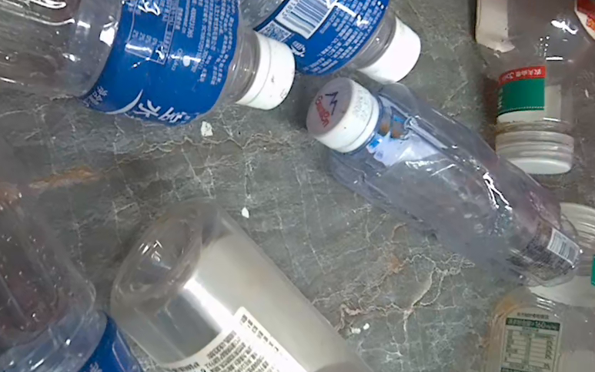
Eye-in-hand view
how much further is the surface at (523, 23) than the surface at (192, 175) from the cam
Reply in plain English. 148 mm.
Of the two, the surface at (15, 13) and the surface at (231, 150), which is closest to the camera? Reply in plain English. the surface at (15, 13)
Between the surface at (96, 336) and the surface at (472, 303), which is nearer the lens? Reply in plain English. I'd say the surface at (96, 336).
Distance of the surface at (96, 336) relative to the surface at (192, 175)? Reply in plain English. It comes to 103 mm.
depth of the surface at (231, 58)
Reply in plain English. It's roughly 192 mm from the lens.
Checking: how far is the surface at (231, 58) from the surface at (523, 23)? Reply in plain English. Somewhere around 270 mm.
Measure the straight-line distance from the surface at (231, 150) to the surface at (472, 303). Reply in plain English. My estimate is 195 mm.
